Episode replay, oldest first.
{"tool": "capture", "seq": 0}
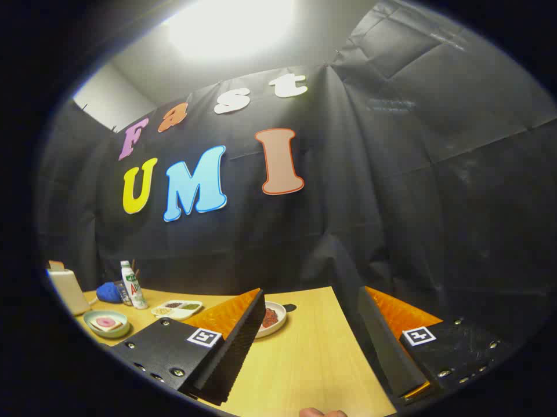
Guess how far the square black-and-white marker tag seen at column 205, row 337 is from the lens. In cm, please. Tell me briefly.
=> I'd say 6.6 centimetres.
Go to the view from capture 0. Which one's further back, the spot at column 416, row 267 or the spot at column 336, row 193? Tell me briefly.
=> The spot at column 336, row 193 is the more distant one.
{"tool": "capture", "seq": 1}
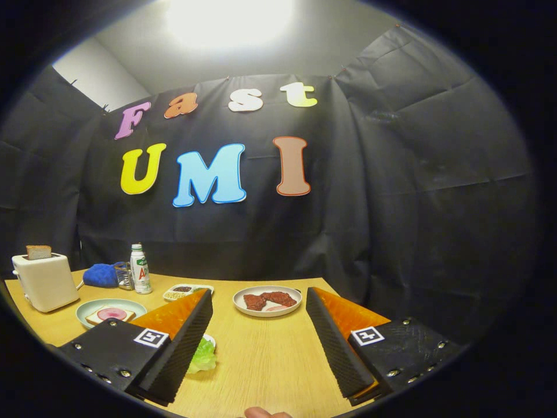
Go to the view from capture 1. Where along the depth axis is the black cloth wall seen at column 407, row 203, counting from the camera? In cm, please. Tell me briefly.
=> Close to 63.2 centimetres.
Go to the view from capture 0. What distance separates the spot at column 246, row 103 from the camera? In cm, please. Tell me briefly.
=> It's roughly 80.9 centimetres from the lens.
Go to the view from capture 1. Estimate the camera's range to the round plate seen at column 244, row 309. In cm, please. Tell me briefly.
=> That's 41.2 centimetres.
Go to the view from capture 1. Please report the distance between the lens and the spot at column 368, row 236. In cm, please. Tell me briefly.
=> 72.9 centimetres.
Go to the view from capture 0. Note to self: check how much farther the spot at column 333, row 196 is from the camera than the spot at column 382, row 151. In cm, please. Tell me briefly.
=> It's 10.6 centimetres deeper.
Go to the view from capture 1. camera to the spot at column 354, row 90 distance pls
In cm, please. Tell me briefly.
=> 82.0 centimetres, roughly.
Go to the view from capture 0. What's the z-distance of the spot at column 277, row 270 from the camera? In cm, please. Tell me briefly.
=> It's 65.8 centimetres away.
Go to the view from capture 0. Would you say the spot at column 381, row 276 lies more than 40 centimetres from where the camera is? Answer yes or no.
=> yes
